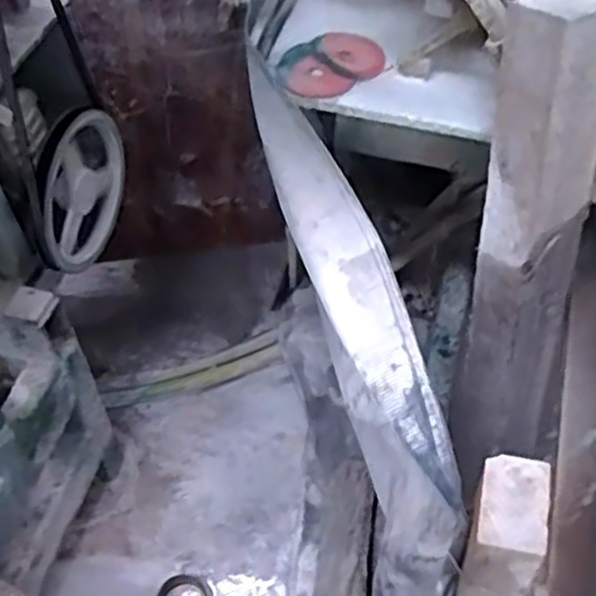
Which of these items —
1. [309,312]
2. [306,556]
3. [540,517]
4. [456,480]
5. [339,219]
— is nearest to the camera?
[540,517]

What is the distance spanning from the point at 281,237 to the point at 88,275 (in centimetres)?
39.3

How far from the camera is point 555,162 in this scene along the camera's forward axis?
74.9 centimetres

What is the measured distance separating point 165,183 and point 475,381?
69.0 cm

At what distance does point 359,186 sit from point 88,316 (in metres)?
0.612

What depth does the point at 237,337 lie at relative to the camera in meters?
1.468

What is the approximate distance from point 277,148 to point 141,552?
2.414ft

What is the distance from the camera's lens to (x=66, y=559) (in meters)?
1.209

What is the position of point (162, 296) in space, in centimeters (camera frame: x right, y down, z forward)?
(-27.4, -0.2, 151.0)

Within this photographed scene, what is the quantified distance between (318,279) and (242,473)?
61.4cm

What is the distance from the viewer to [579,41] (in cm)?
66.7

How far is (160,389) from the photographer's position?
137.6 centimetres

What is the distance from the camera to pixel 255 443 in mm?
1335

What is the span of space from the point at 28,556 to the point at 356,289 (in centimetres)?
63.8

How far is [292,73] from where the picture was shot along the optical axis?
89.8 centimetres

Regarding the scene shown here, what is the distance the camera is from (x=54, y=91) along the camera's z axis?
36.14 inches

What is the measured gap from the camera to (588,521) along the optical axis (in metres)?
0.774

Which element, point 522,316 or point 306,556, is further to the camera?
point 306,556

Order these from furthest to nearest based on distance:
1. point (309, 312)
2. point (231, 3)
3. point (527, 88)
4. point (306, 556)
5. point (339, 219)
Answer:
point (309, 312)
point (306, 556)
point (231, 3)
point (339, 219)
point (527, 88)

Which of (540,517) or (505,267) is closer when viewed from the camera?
(540,517)

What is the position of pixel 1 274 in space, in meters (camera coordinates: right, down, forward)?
(-0.371, -0.029, 0.938)

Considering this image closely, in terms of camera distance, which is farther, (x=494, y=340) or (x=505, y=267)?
(x=494, y=340)

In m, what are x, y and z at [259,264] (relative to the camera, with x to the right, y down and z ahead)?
(-0.078, -0.067, 1.533)
